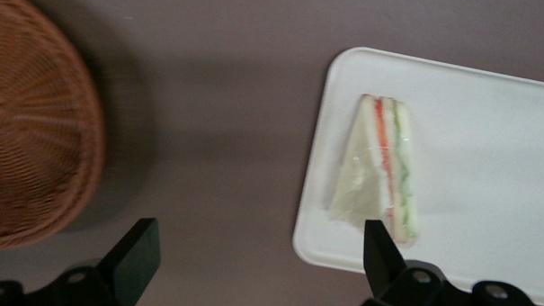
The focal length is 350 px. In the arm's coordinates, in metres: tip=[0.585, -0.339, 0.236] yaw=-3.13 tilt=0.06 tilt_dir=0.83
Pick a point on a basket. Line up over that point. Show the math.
Basket: at (40, 134)
Where the gripper would land: (287, 114)
Error right in the image ≈ -0.275 m
Error up in the image ≈ -0.019 m
Image right, in the arm's axes = (cos(yaw), sin(yaw)) = (cos(-3.13), sin(-3.13)) = (-1.000, -0.012)
Image up, in the arm's axes = (-sin(yaw), cos(yaw)) = (0.012, -1.000)
Move = error right × image right + error up × image up = -0.275 × (-1.000, -0.012) + (-0.019) × (0.012, -1.000) = (0.275, 0.022) m
Goal = tip + move = (0.585, -0.339) + (0.275, 0.022) = (0.860, -0.317) m
Distance to move = √(0.275² + 0.022²) = 0.276 m
Lined up before the move (within 0.02 m)? 0.276 ≥ 0.02, so no
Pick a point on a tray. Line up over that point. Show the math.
Tray: at (503, 161)
Where the gripper would land: (287, 114)
Error right in the image ≈ 0.247 m
Error up in the image ≈ -0.055 m
Image right, in the arm's axes = (cos(yaw), sin(yaw)) = (cos(-3.13), sin(-3.13)) = (-1.000, -0.012)
Image up, in the arm's axes = (-sin(yaw), cos(yaw)) = (0.012, -1.000)
Move = error right × image right + error up × image up = 0.247 × (-1.000, -0.012) + (-0.055) × (0.012, -1.000) = (-0.248, 0.052) m
Goal = tip + move = (0.585, -0.339) + (-0.248, 0.052) = (0.337, -0.287) m
Distance to move = √((-0.248)² + 0.052²) = 0.253 m
Lined up before the move (within 0.02 m)? 0.253 ≥ 0.02, so no
